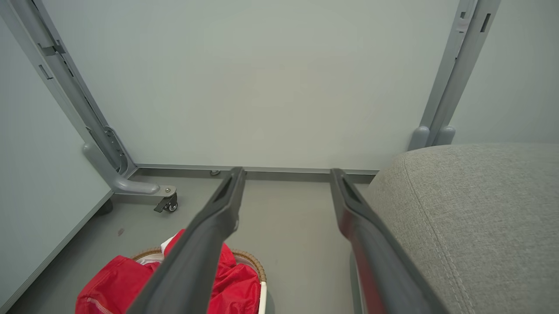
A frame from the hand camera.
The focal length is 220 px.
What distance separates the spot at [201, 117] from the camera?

~63.1 cm

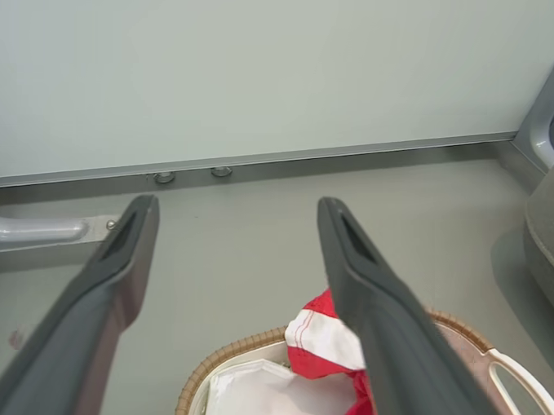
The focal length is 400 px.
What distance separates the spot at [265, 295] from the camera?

~57.1 cm

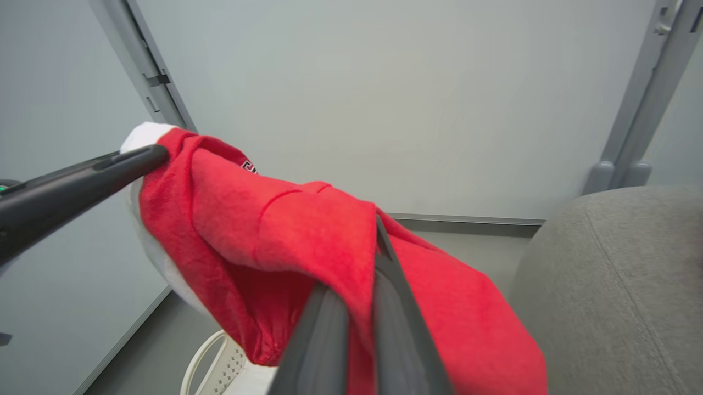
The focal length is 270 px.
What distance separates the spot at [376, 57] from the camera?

~51.2 cm

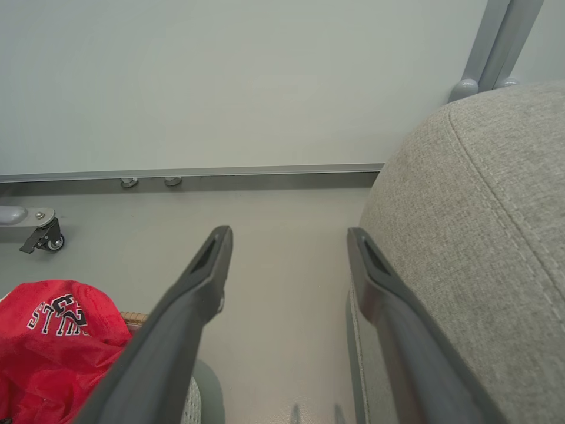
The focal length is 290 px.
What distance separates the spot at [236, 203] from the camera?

~60.9 cm

